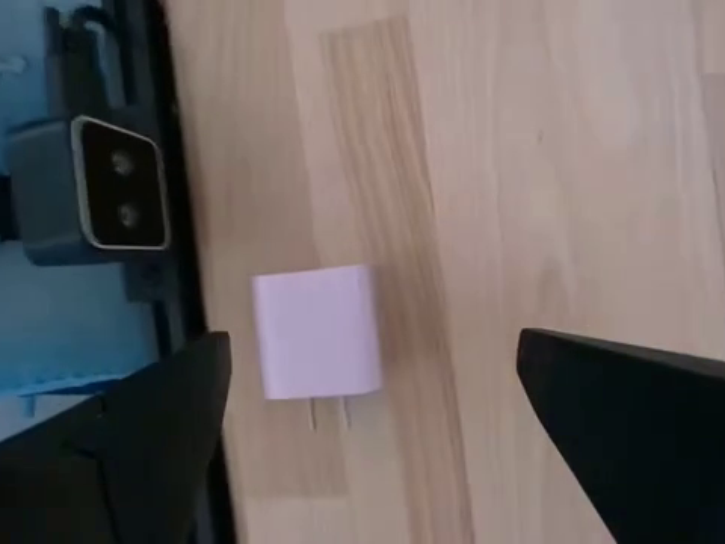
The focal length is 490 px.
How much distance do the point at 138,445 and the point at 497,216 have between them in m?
0.148

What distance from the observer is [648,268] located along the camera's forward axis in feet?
0.579

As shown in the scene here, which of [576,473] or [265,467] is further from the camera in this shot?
[265,467]

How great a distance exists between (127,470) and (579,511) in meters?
0.174

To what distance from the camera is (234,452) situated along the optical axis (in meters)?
0.201

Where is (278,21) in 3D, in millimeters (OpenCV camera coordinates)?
(-33, -98, 190)

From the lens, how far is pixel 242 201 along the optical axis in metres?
0.195

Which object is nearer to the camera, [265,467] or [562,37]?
[562,37]

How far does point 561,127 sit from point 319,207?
0.092m

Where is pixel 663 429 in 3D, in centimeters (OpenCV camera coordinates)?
(4.1, 2.2, 7.0)

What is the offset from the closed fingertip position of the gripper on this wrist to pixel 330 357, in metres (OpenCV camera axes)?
(-0.015, 0.010, 0.055)

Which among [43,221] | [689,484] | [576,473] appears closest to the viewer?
[689,484]

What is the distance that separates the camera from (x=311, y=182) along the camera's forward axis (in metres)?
0.191

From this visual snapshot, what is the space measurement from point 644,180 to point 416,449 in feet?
0.418

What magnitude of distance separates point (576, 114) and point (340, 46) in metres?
0.090

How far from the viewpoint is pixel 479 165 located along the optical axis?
0.182 m

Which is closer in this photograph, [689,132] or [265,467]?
[689,132]

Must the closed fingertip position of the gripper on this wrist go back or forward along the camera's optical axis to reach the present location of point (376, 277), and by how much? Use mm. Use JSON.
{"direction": "forward", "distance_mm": 80}

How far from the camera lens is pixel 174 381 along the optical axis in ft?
0.255

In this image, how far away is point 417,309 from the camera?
0.616 feet

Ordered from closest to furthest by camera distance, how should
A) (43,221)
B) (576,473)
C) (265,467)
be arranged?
(576,473) < (43,221) < (265,467)

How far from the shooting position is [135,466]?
64 mm

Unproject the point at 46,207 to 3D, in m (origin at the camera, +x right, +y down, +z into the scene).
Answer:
(-0.098, -0.020, 0.145)

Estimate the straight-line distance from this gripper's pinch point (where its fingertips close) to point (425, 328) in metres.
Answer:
0.080

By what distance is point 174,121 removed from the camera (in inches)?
7.79

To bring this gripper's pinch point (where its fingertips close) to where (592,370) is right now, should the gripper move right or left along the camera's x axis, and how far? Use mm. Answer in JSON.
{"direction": "right", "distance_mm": 34}
